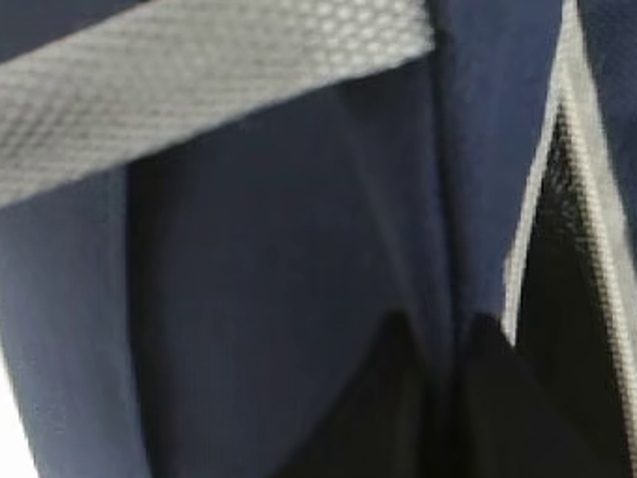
[request] If I drew a straight line from point (160, 242) to point (133, 75), how long would it be, in m? Tell me briefly.
[reply] approx 0.06 m
[request] I'd like to know the distance between point (169, 259) and point (456, 447). Answer in m. Tell me briefly.
[reply] Looks like 0.07 m.
[request] How much deeper does point (169, 259) sit in the image than point (133, 75), in m? Tell me briefly.
[reply] My estimate is 0.05 m.
[request] Checking: how far is point (250, 72) from point (504, 351), in m? Tell me briefly.
[reply] Close to 0.04 m.
[request] What distance separates point (604, 51) from the camera, in m? Tell me briefly.
[reply] Its depth is about 0.12 m.
